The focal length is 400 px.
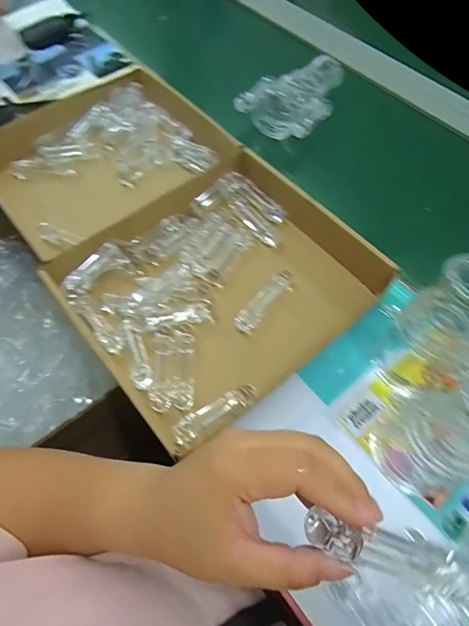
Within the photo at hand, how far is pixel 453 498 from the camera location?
0.388 metres

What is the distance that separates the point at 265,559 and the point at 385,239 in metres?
0.927

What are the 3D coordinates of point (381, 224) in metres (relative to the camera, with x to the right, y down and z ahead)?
(0.362, -0.219, 0.987)

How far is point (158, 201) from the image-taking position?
521 millimetres

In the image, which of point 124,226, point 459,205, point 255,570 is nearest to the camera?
point 255,570

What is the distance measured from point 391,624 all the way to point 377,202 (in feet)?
2.830

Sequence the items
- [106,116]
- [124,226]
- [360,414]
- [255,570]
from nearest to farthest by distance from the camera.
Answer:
[255,570] → [360,414] → [124,226] → [106,116]

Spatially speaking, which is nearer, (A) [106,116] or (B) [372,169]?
(A) [106,116]

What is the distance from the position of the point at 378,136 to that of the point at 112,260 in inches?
28.05

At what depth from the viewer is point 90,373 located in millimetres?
650

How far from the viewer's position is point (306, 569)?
0.627 feet

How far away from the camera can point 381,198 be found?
3.167 ft

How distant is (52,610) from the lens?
212 mm

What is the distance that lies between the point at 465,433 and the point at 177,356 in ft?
0.932

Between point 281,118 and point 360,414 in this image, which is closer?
point 360,414

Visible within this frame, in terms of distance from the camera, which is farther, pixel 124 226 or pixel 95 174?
pixel 95 174

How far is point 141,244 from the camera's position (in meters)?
0.515

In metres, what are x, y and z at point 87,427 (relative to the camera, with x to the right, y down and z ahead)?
(-0.202, 0.157, 0.549)

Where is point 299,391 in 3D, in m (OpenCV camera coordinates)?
(0.069, 0.084, 0.428)

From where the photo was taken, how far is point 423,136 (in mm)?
877

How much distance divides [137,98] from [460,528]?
717 millimetres

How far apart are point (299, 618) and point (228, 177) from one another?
50.2cm

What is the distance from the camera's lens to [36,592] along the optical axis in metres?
0.217
